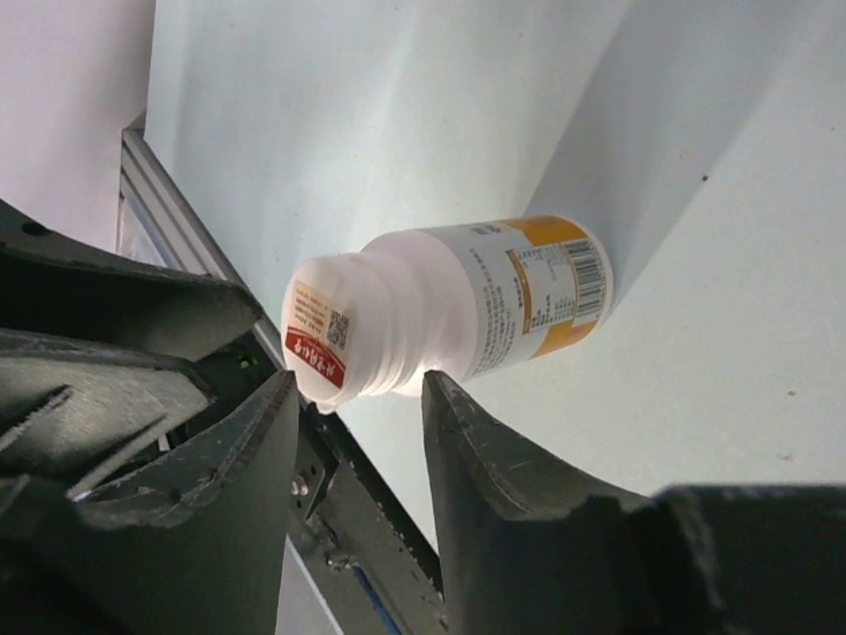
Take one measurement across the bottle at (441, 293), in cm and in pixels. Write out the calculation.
True size: about 4.4 cm
Opposite edges: (422, 228), (467, 378)
Size in the image = sqrt((467 - 422)^2 + (378 - 228)^2) = 157 px
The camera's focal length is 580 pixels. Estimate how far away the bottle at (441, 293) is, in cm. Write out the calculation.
Depth = focal length * true size / size in the image = 580 * 4.4 / 157 = 16.3 cm
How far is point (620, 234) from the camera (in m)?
0.195
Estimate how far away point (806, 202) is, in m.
0.153
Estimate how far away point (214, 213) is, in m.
0.443
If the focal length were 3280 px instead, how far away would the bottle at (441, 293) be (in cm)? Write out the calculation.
Depth = focal length * true size / size in the image = 3280 * 4.4 / 157 = 91.9 cm
